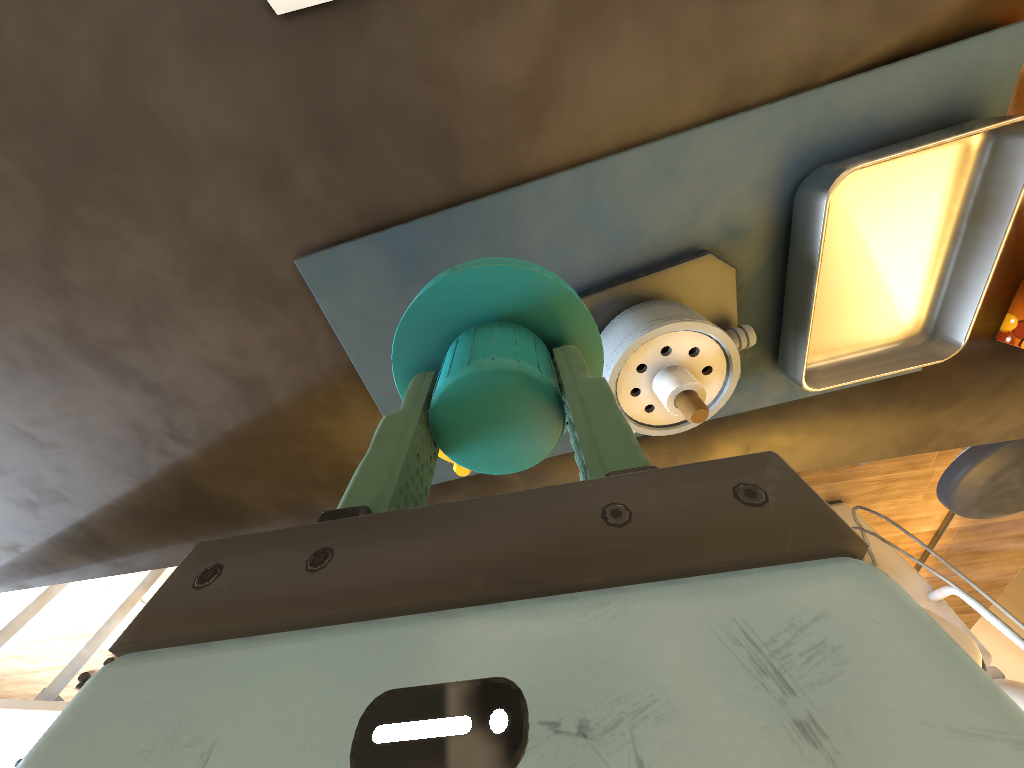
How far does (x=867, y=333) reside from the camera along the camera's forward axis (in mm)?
272

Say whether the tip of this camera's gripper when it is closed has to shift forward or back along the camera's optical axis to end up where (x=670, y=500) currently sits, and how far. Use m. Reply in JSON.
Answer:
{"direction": "back", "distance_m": 0.095}

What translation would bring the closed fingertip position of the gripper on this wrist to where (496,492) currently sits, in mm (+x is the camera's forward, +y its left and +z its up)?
(210, 10, -112)

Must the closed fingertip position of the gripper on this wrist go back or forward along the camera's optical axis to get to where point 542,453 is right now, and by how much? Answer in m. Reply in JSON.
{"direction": "back", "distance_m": 0.022}

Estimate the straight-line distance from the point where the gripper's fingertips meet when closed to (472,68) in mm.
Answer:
180

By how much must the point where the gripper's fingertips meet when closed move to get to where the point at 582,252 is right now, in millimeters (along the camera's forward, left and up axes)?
(88, -53, 86)

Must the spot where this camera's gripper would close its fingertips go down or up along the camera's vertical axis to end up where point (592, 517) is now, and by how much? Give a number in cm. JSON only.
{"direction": "down", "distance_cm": 2.3}

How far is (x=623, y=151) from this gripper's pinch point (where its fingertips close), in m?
0.167

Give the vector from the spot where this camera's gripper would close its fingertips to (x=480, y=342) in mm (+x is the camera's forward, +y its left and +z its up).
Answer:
(-24, 6, 13)

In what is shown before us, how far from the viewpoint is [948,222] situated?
0.766 feet

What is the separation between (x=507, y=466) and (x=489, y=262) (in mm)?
78

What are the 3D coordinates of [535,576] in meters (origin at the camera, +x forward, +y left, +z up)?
(0.051, -0.003, -0.028)

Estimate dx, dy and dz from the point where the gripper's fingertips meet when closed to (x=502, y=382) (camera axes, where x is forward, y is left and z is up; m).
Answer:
(-0.037, -0.003, -0.001)

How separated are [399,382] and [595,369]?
8.7 centimetres

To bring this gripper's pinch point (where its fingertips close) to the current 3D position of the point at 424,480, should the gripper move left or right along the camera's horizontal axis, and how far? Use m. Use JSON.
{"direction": "left", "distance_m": 0.022}

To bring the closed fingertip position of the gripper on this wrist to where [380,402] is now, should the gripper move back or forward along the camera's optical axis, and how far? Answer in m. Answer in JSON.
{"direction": "forward", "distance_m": 0.144}

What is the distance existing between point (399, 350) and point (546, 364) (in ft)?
0.212

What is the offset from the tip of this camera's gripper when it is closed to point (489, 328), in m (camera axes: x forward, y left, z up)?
(-0.013, 0.003, 0.020)

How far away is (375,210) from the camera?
0.763 feet

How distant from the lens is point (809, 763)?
31mm
